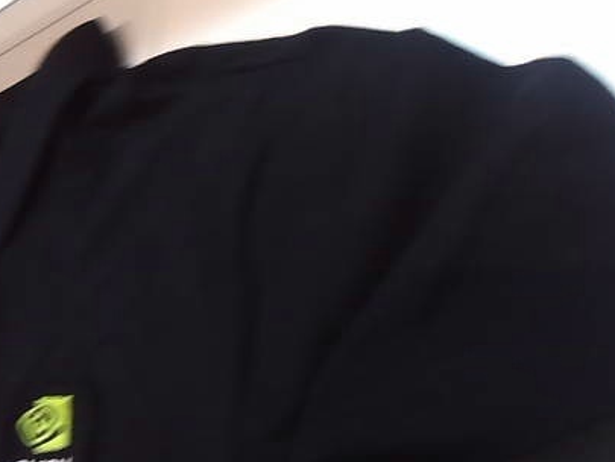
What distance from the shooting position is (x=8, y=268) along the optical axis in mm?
316

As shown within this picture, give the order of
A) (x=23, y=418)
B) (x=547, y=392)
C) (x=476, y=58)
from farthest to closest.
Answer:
1. (x=23, y=418)
2. (x=476, y=58)
3. (x=547, y=392)

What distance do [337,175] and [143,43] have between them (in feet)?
0.467

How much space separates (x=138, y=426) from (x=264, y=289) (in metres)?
0.066

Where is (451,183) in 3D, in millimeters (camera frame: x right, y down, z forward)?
(44, -15, 207)

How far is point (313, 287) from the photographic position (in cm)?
22.9

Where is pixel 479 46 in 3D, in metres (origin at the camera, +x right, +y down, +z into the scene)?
(0.050, -0.054, 0.200)

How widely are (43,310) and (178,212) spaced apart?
6.6 centimetres

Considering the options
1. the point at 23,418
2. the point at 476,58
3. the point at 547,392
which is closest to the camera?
the point at 547,392

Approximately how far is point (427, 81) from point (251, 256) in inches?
3.58

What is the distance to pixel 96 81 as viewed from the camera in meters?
0.321

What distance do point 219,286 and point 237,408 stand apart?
0.050 metres

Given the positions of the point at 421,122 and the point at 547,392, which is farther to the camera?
the point at 421,122

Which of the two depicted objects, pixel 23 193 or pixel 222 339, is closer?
pixel 222 339

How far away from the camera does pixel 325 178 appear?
24.8 centimetres

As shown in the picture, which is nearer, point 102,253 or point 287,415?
point 287,415

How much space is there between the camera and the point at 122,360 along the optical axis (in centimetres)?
27.1

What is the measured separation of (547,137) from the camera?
188 millimetres

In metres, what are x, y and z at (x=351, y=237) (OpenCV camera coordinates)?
(0.014, 0.002, 0.225)

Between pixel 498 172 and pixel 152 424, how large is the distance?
0.491 feet

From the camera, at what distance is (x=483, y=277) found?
7.27 inches

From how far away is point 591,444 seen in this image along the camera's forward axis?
5.71 inches

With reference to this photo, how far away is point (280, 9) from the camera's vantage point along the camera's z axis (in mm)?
272
